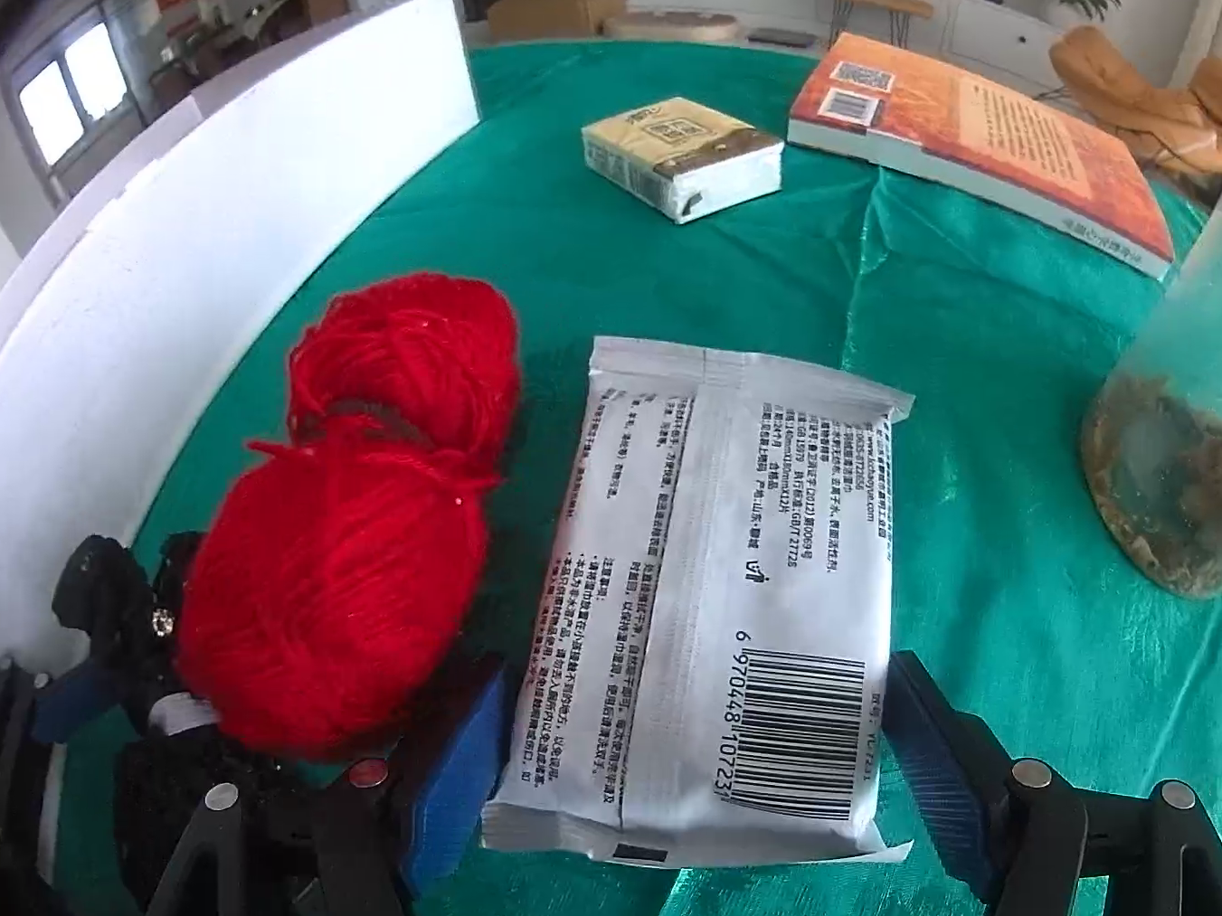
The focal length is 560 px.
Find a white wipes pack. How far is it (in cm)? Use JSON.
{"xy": [700, 703], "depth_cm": 9.4}
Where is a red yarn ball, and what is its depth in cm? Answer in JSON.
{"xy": [338, 563], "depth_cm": 7.5}
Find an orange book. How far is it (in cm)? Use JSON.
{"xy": [891, 107], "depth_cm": 20.9}
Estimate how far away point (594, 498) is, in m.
0.11
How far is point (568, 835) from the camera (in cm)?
8.7
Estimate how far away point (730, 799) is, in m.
0.09
